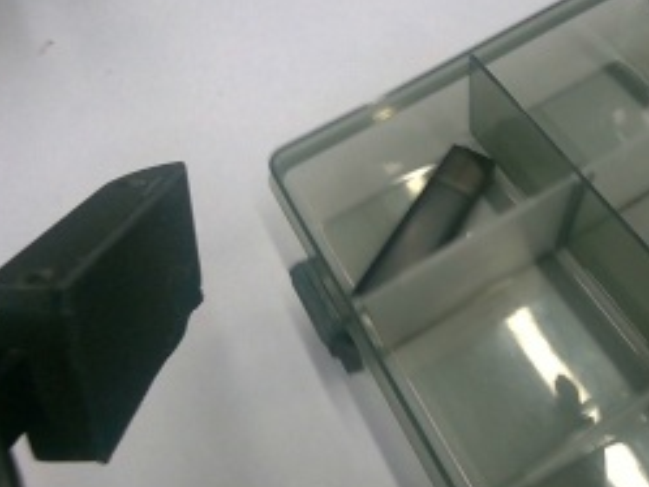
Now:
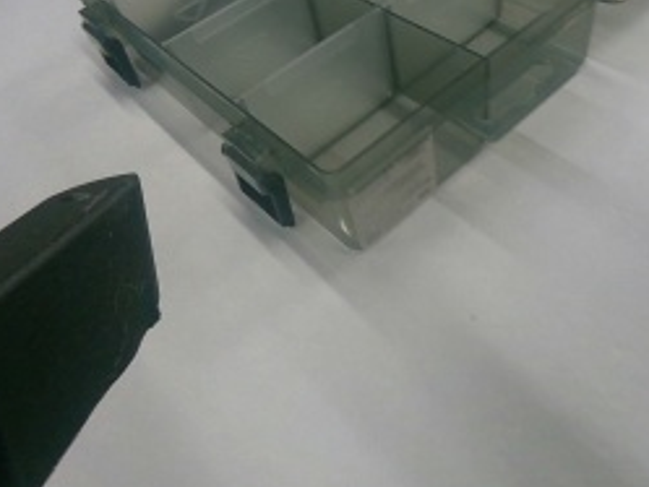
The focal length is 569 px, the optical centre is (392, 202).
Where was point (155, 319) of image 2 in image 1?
on the gripper
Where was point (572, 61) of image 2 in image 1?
out of view
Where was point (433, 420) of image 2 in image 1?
out of view
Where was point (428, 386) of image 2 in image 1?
out of view
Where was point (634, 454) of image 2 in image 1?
out of view
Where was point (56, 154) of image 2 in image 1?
[229, 472]
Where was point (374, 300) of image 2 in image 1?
out of view
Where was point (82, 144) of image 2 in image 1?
[268, 463]
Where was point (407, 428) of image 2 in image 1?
out of view
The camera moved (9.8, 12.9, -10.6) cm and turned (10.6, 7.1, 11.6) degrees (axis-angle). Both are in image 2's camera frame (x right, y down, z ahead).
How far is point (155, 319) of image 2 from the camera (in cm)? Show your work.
Match in image 1: it moves with the camera, so can't triangulate
Depth ≈ 8.6 cm
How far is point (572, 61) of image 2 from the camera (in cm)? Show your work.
Match in image 1: out of view, so can't triangulate
Depth ≈ 21.8 cm
